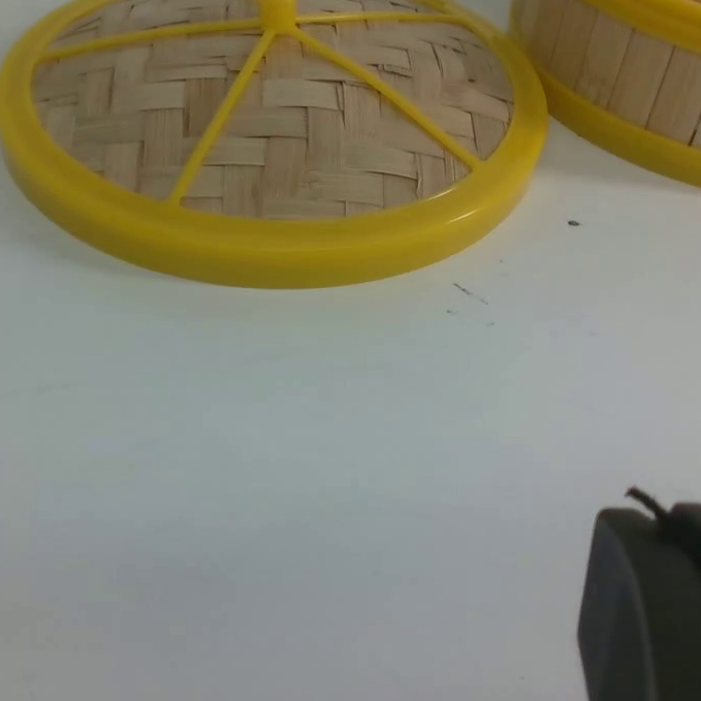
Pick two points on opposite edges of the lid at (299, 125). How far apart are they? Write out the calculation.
True size ≈ 21.2 cm
Endpoints: (0, 125), (544, 125)
Size in the image = 544 - 0 = 544 px
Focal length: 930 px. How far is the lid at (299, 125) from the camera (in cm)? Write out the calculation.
Distance from the camera = focal length * true size / size in the image = 930 * 21.2 / 544 = 36.2 cm
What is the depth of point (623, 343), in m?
0.306
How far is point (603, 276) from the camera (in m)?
0.330
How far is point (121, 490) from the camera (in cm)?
25.5
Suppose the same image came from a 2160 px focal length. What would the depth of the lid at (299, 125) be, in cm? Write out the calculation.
Distance from the camera = focal length * true size / size in the image = 2160 * 21.2 / 544 = 84.2 cm
